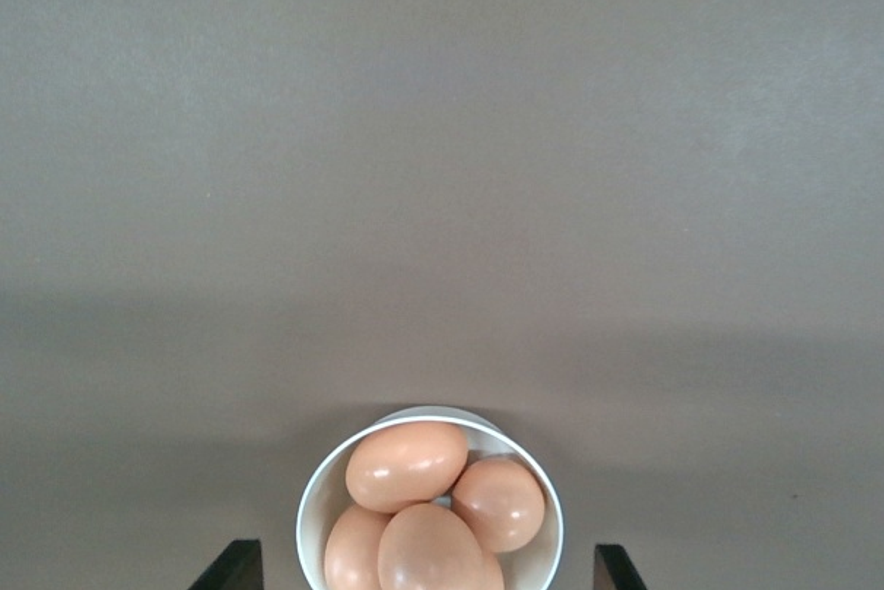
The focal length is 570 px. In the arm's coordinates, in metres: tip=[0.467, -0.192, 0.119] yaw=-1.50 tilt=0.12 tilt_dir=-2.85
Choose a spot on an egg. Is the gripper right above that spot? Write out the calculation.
Egg: pixel (432, 580)
Where the gripper would land: (438, 435)
Gap right in the picture: about -0.003 m
Gap up in the picture: about -0.043 m
Picture right, in the arm's axes = (cos(yaw), sin(yaw)) = (cos(-1.50), sin(-1.50)) = (0.071, -0.997)
Picture up, in the arm's axes = (-sin(yaw), cos(yaw)) = (0.997, 0.071)
Move = gap right * picture right + gap up * picture up = -0.003 * (0.071, -0.997) + (-0.043) * (0.997, 0.071) = (-0.043, 0.000) m
New position = tip + move = (0.467, -0.192) + (-0.043, 0.000) = (0.424, -0.192) m
Length of the move = sqrt((-0.043)^2 + 0.000^2) = 0.043 m
Lined up (within 0.02 m)? 0.043 >= 0.02, so no
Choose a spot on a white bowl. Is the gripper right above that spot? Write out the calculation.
White bowl: pixel (530, 567)
Where the gripper would land: (438, 435)
Gap right in the picture: about 0.041 m
Gap up in the picture: about -0.065 m
Picture right, in the arm's axes = (cos(yaw), sin(yaw)) = (cos(-1.50), sin(-1.50)) = (0.071, -0.997)
Picture up, in the arm's axes = (-sin(yaw), cos(yaw)) = (0.997, 0.071)
Move = gap right * picture right + gap up * picture up = 0.041 * (0.071, -0.997) + (-0.065) * (0.997, 0.071) = (-0.062, -0.045) m
New position = tip + move = (0.467, -0.192) + (-0.062, -0.045) = (0.405, -0.237) m
Length of the move = sqrt((-0.062)^2 + (-0.045)^2) = 0.077 m
Lined up (within 0.02 m)? 0.077 >= 0.02, so no
